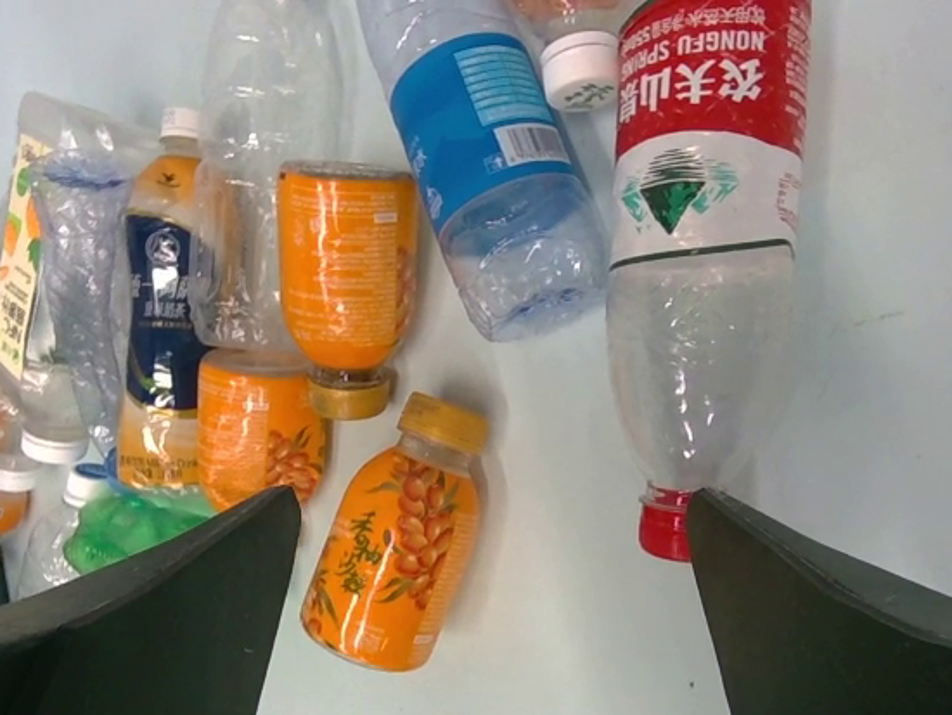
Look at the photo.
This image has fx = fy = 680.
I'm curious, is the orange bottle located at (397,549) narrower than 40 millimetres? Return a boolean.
false
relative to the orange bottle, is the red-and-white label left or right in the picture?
right
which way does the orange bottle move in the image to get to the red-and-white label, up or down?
up
